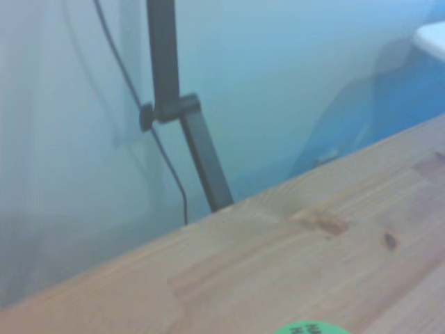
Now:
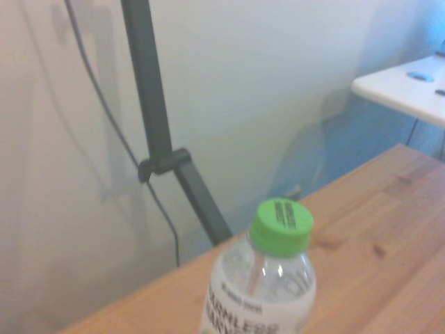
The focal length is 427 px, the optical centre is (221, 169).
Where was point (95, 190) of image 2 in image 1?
[107, 134]
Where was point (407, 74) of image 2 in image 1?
out of view
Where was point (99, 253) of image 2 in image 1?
[112, 197]
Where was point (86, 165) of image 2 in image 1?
[96, 108]
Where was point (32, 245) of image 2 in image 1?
[41, 183]
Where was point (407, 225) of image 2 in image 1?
[431, 213]
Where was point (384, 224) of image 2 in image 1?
[404, 209]
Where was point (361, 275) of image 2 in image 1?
[361, 266]
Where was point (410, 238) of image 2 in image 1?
[431, 228]
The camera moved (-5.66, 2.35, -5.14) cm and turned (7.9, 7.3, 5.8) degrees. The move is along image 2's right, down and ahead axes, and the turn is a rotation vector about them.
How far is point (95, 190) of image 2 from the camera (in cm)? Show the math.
Match in image 1: (107, 134)
Lens distortion: small
Without the rotation = (107, 134) rotated by (-7.9, -7.3, -5.8) degrees = (46, 208)
Shift in x = 46 − 95 = -49 px
Pixels from centre = 46 − 221 = -175 px
Depth = (focal length × move right − pixels from centre × move ahead) / shift = (427 × (-5.66) − (-175) × (-5.14)) / (-49) = (-2416.82 − 899.5) / (-49) = -3316.32 / (-49) = 67.7 cm
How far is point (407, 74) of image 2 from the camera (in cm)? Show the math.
Match in image 1: out of view, so can't triangulate
Depth ≈ 103.1 cm
